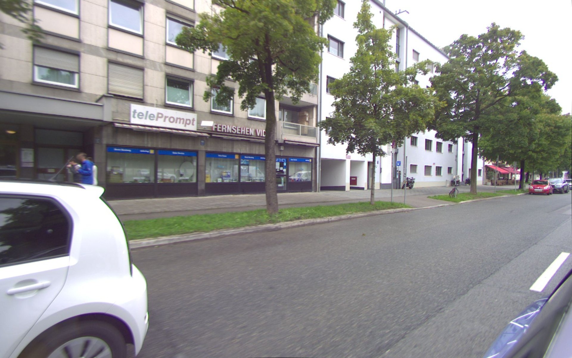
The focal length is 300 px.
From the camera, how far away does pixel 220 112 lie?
612 inches

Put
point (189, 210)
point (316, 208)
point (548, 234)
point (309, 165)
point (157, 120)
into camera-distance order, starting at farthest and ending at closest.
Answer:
1. point (309, 165)
2. point (157, 120)
3. point (316, 208)
4. point (189, 210)
5. point (548, 234)

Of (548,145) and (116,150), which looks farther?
(548,145)

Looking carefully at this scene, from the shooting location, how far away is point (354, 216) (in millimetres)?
11159

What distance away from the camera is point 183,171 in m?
15.0

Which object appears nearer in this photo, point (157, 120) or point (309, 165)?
point (157, 120)

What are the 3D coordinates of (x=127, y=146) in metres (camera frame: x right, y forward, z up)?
(-6.63, 12.68, 1.19)

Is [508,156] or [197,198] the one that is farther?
[508,156]

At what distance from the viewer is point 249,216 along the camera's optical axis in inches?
364

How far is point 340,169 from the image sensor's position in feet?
76.7

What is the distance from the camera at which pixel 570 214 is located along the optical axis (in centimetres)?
1233

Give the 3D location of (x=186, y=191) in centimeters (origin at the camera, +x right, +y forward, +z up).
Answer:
(-470, 1451, -76)

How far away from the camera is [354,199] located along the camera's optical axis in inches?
657

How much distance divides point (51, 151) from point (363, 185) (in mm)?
20828

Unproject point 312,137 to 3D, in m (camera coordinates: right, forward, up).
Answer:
(2.01, 19.76, 2.43)

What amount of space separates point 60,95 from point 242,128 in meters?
8.12

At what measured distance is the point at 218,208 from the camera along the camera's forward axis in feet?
35.9

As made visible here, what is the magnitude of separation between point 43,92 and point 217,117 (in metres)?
7.01

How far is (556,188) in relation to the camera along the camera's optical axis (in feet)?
99.4

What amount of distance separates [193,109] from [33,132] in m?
6.55

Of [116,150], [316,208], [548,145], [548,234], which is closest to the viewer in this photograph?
[548,234]

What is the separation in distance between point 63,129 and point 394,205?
15.4m

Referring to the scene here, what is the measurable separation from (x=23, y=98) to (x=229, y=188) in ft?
30.0
